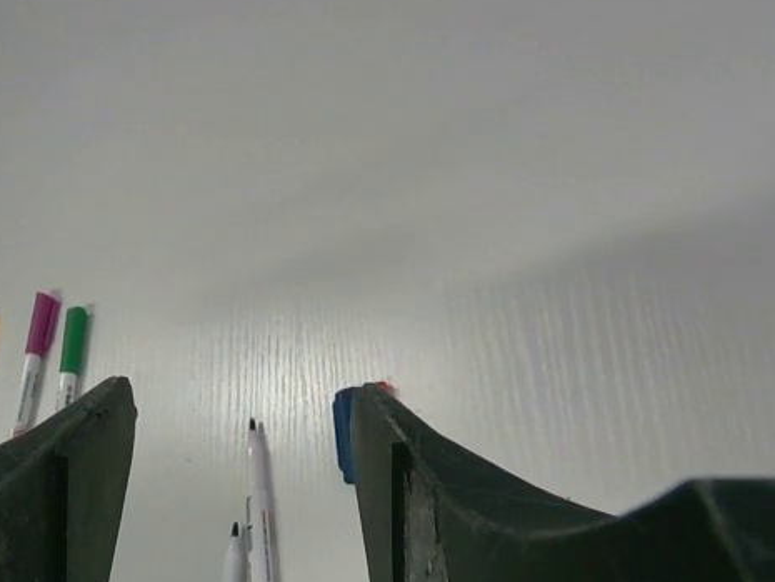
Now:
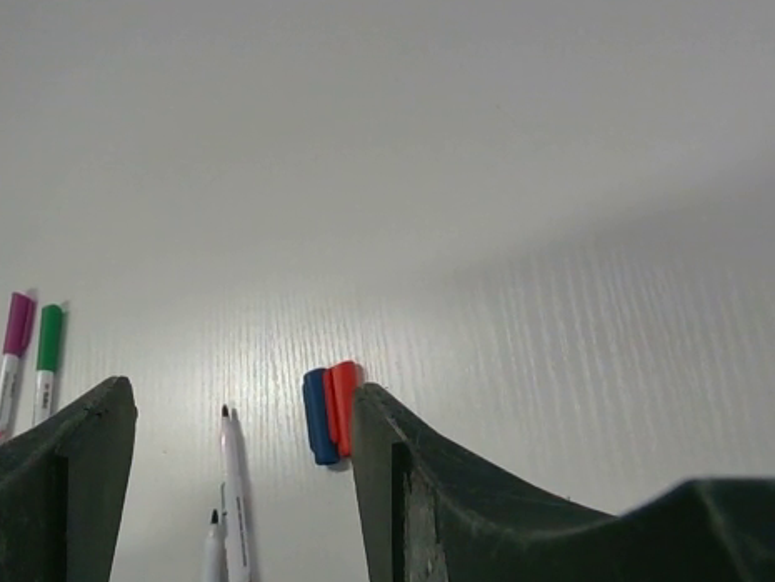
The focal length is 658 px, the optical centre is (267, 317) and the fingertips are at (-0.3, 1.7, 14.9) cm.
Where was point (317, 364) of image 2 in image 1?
[348, 383]
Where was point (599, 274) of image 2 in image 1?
[617, 299]
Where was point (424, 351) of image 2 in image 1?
[457, 374]
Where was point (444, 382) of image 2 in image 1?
[478, 406]
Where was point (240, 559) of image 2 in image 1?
[264, 574]
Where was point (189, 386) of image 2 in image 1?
[215, 396]
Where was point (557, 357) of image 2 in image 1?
[593, 389]
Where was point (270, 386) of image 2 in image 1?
[299, 401]
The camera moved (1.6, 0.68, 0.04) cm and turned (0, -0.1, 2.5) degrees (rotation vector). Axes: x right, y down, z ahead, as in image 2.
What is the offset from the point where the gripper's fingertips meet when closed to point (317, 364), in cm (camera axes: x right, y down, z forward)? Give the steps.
Same point in image 1: (348, 383)
Lens distortion: small
Corrected for the turn = (348, 383) rotated by (0, 0.1, -2.5) degrees = (352, 379)
Parallax in x = 352 − 317 = 35 px
Pixels from centre = 352 − 267 = 85 px
Depth = (focal length × move right − pixels from centre × move ahead) ÷ parallax = (658 × 1.6 − 85 × 0.04) ÷ 35 = (1052.8 − 3.4) ÷ 35 = 1049.4 ÷ 35 = 30.0 cm
Right of the camera = (x − centre x) × depth ÷ focal length = (317 − 267) × 30.0 ÷ 658 = 2.3 cm
Down from the camera = (y − centre y) × depth ÷ focal length = (364 − 317) × 30.0 ÷ 658 = 2.1 cm
Offset = (right, down, depth) − fingertips = (2.3, 2.1, 30.0) − (-0.3, 1.7, 14.9) = (2.6, 0.4, 15.1) cm
Between the fingers? no
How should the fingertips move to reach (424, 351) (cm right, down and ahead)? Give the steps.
Same point in image 1: (457, 374)
Lens distortion: small
Corrected for the turn = (457, 374) rotated by (0, 0.1, -2.5) degrees = (461, 366)
Parallax in x = 461 − 424 = 37 px
Pixels from centre = 461 − 267 = 194 px
Depth = (focal length × move right − pixels from centre × move ahead) ÷ parallax = (658 × 1.6 − 194 × 0.04) ÷ 37 = (1052.8 − 7.76) ÷ 37 = 1045.04 ÷ 37 = 28.2 cm
Right of the camera = (x − centre x) × depth ÷ focal length = (424 − 267) × 28.2 ÷ 658 = 6.7 cm
Down from the camera = (y − centre y) × depth ÷ focal length = (351 − 317) × 28.2 ÷ 658 = 1.5 cm
Offset = (right, down, depth) − fingertips = (6.7, 1.5, 28.2) − (-0.3, 1.7, 14.9) = (7.0, -0.2, 13.3) cm
Between the fingers? no
